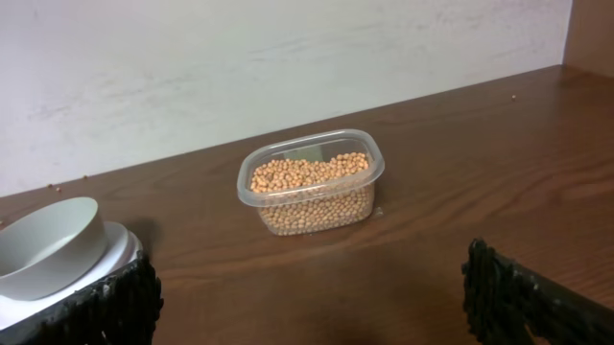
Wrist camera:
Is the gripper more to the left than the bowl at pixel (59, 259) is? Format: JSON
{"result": false}
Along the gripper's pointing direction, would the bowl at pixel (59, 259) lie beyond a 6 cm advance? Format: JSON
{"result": true}
